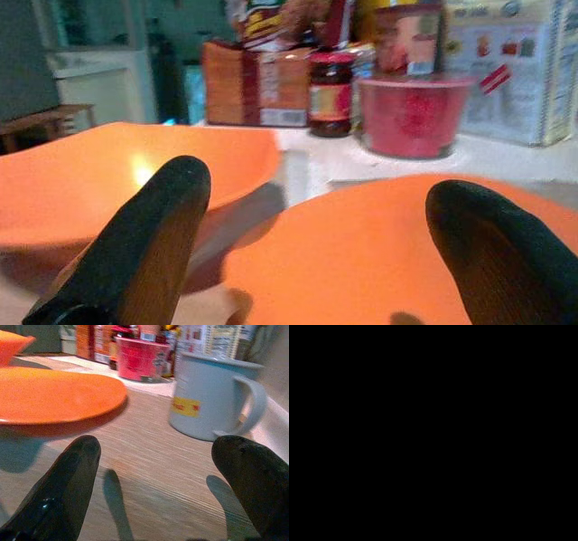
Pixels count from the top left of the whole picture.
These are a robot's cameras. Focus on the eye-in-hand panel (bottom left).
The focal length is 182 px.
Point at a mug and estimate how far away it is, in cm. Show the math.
Position in the image: (212, 397)
Opposite edges: (174, 391), (266, 408)
Apparent span = √((266 − 174)² + (408 − 391)²) = 94 px
Real span ≈ 8.9 cm
Distance = focal length × real span / apparent span = 182 × 8.9 / 94 = 17.2 cm
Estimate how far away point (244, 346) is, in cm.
44.3
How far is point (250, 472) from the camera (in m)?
0.074
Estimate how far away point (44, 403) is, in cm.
20.7
